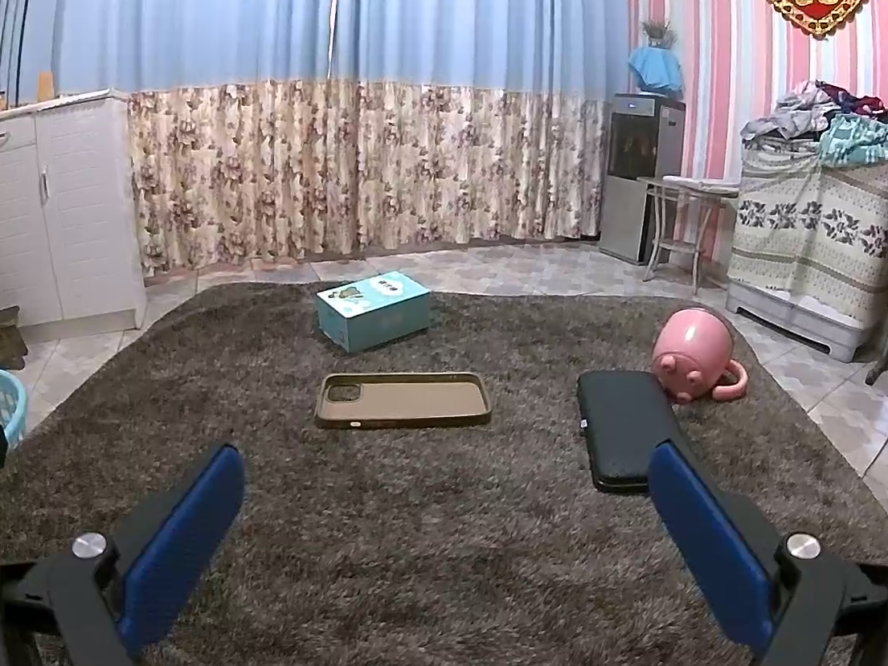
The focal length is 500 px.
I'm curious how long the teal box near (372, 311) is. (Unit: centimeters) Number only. 12.2
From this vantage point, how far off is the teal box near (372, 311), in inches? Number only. 19.9
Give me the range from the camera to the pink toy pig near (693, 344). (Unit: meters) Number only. 0.422
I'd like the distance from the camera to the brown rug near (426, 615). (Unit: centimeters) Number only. 22.1
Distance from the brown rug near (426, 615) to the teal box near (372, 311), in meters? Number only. 0.328
